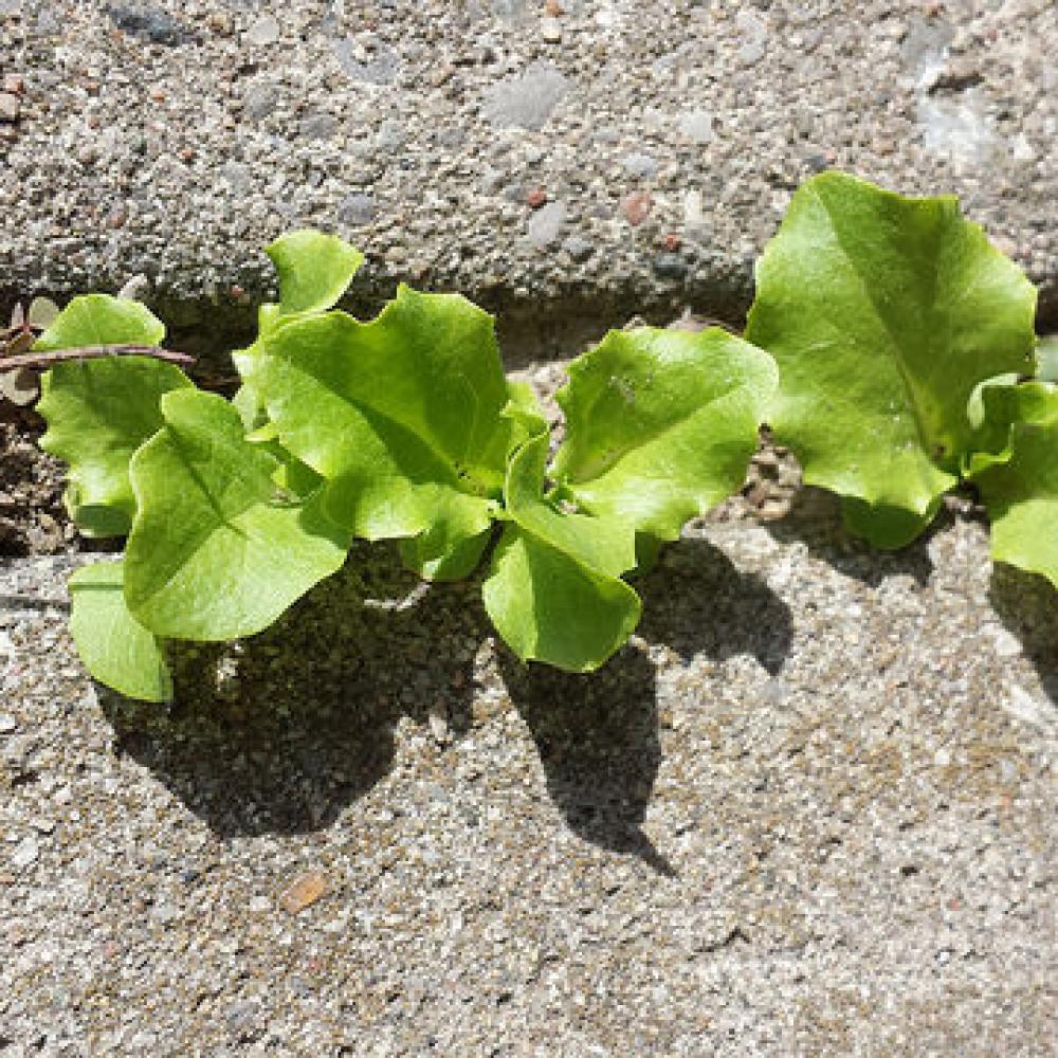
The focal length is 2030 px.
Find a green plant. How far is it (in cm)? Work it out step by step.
Location: (381, 464)
Edge pixels: (69, 480), (751, 449)
Size in pixels = √((751 - 69)² + (480 - 449)²) = 683 px
Real size ≈ 14.1 cm
Depth = focal length × real size / size in pixels = 2030 × 14.1 / 683 = 41.9 cm
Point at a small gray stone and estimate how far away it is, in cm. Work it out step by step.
Location: (526, 97)
Edge pixels: (485, 115), (566, 79)
Size in pixels = √((566 - 485)² + (115 - 79)²) = 89 px
Real size ≈ 2.0 cm
Depth = focal length × real size / size in pixels = 2030 × 2.0 / 89 = 45.6 cm
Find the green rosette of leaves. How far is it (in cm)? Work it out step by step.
Location: (885, 344)
Edge pixels: (878, 188), (891, 547)
Size in pixels = √((891 - 878)² + (547 - 188)²) = 359 px
Real size ≈ 8.0 cm
Depth = focal length × real size / size in pixels = 2030 × 8.0 / 359 = 45.2 cm
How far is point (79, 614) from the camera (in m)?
0.41
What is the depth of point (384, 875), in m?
0.42
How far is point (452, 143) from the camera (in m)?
0.46
